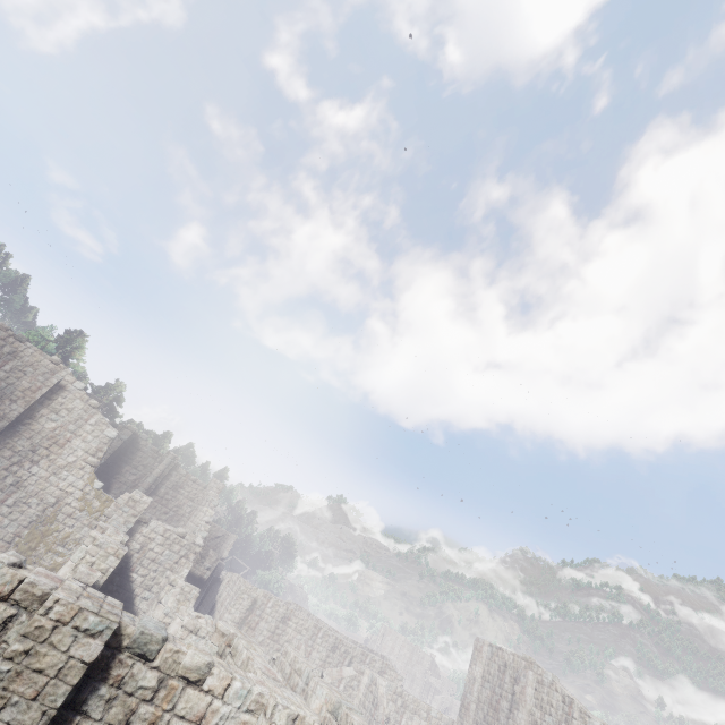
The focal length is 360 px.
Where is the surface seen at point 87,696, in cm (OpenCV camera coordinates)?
(-504, 613, 666)

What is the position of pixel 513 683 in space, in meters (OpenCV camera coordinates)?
(11.51, 24.43, 27.58)

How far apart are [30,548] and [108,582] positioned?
469 cm

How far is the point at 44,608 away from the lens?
645cm

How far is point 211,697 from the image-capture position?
754 cm

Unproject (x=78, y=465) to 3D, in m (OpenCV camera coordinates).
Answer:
(-18.02, 6.51, 23.02)

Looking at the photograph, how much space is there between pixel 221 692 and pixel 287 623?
25103 millimetres

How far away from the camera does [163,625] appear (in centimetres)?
793

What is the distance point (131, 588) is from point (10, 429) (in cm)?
1215

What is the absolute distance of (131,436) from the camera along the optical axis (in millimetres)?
32469

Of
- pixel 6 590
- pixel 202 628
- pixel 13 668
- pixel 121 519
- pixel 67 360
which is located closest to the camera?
pixel 13 668

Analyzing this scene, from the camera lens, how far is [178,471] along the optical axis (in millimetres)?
33781

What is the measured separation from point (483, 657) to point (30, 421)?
38188 millimetres

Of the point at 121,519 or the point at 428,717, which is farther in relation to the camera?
the point at 428,717

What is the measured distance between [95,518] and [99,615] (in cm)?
2036

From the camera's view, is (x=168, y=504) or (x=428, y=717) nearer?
(x=428, y=717)

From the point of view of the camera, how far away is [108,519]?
23.0m

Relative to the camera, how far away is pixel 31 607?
21.7 feet

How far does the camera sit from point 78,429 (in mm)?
23500

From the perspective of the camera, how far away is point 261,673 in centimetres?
934

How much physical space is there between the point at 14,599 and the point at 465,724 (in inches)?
1399

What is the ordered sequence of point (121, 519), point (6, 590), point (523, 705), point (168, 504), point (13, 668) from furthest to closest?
point (168, 504) > point (523, 705) > point (121, 519) > point (6, 590) > point (13, 668)

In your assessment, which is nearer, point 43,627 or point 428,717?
point 43,627
